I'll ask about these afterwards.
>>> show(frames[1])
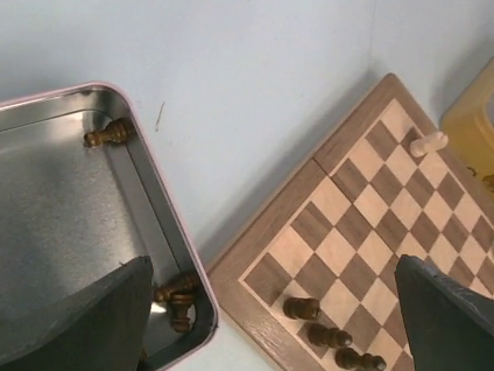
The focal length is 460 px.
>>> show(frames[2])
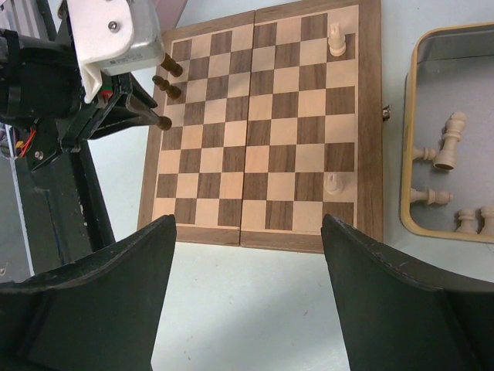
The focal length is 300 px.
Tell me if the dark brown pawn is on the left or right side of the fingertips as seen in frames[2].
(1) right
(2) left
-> (2)
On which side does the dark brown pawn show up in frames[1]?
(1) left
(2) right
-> (2)
